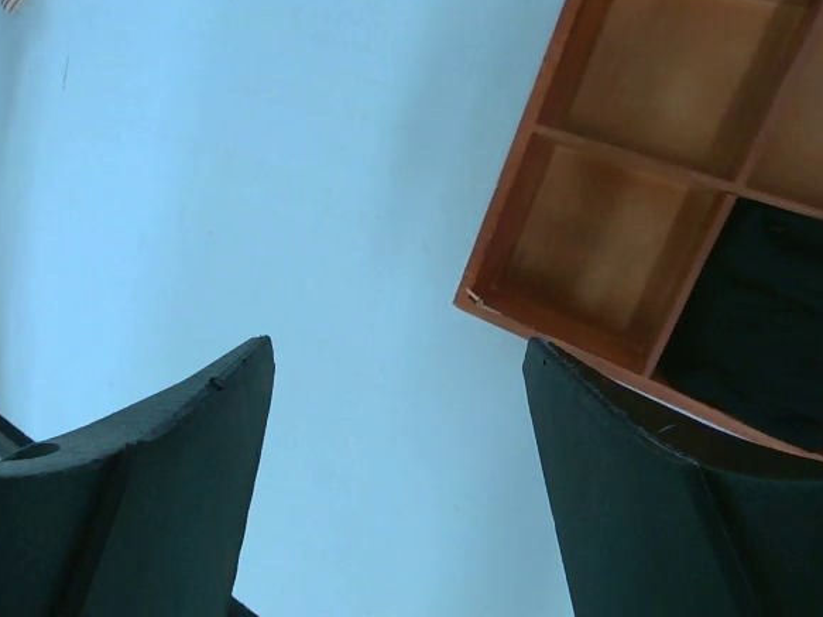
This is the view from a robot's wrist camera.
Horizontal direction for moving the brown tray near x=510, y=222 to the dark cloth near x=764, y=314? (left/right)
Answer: right
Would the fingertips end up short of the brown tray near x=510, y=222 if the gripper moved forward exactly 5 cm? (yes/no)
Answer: yes
